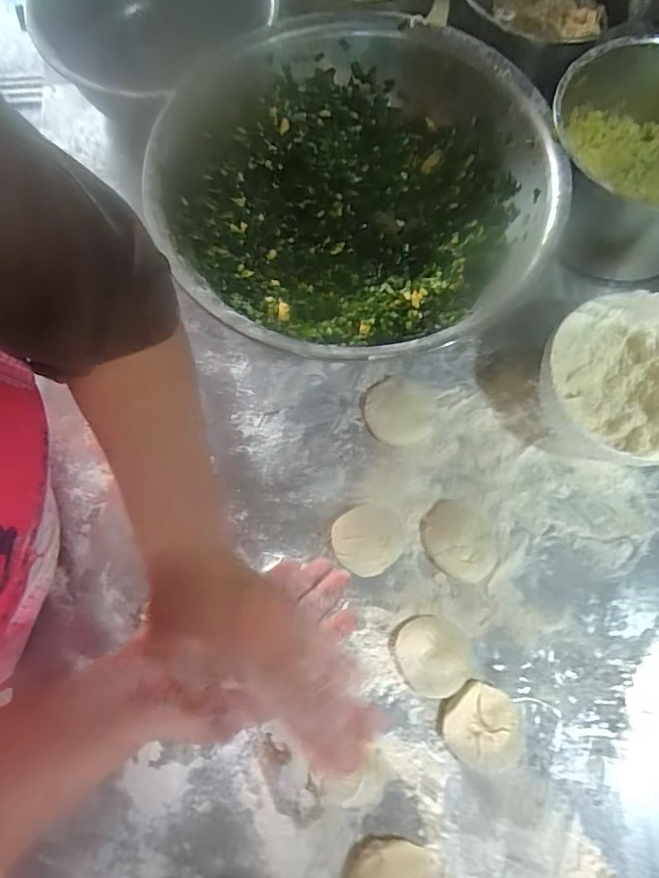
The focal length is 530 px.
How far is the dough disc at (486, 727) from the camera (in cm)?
44.6
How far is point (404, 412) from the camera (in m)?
0.527
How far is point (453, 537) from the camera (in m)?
0.478
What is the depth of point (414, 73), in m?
0.488
